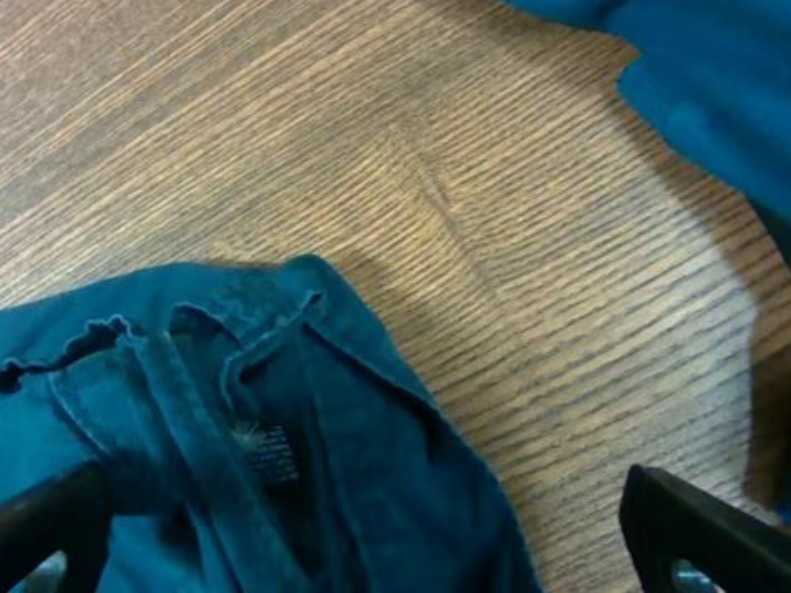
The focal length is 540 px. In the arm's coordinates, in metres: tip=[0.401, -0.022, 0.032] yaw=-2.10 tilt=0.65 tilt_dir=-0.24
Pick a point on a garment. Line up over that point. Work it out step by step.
Garment: at (185, 362)
Spot straight below the gripper: (410, 465)
Offset right in the image: about -0.035 m
Offset up in the image: about 0.021 m
Image right, in the arm's axes = (cos(yaw), sin(yaw)) = (cos(-2.10), sin(-2.10)) = (-0.505, -0.863)
Image up, in the arm's axes = (-sin(yaw), cos(yaw)) = (0.863, -0.505)
Move = offset right * image right + offset up * image up = -0.035 * (-0.505, -0.863) + 0.021 * (0.863, -0.505) = (0.036, 0.020) m
Target = tip + move = (0.401, -0.022) + (0.036, 0.020) = (0.437, -0.002) m
Distance to move = sqrt(0.036^2 + 0.020^2) = 0.041 m
Lined up already (within 0.02 m)? 0.041 >= 0.02, so no
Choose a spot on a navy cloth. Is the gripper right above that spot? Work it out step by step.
Navy cloth: at (768, 80)
Spot straight below the gripper: (410, 465)
Offset right in the image: about 0.078 m
Offset up in the image: about 0.079 m
Image right, in the arm's axes = (cos(yaw), sin(yaw)) = (cos(-2.10), sin(-2.10)) = (-0.505, -0.863)
Image up, in the arm's axes = (-sin(yaw), cos(yaw)) = (0.863, -0.505)
Move = offset right * image right + offset up * image up = 0.078 * (-0.505, -0.863) + 0.079 * (0.863, -0.505) = (0.029, -0.107) m
Target = tip + move = (0.401, -0.022) + (0.029, -0.107) = (0.430, -0.129) m
Distance to move = sqrt(0.029^2 + (-0.107)^2) = 0.111 m
Lined up (within 0.02 m)? 0.111 >= 0.02, so no
